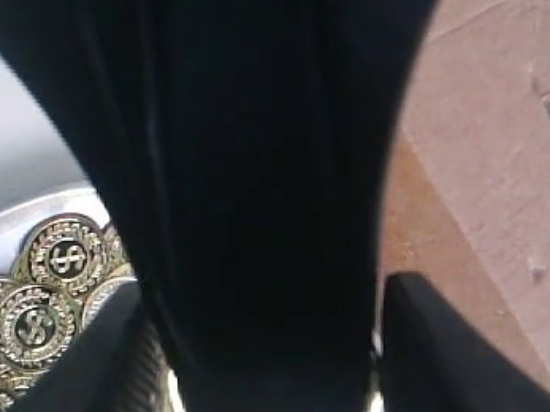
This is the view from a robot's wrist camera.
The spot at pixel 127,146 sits 3.4 inches from the camera.
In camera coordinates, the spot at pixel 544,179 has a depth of 11.5 inches.
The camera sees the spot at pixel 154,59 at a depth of 3.1 inches.
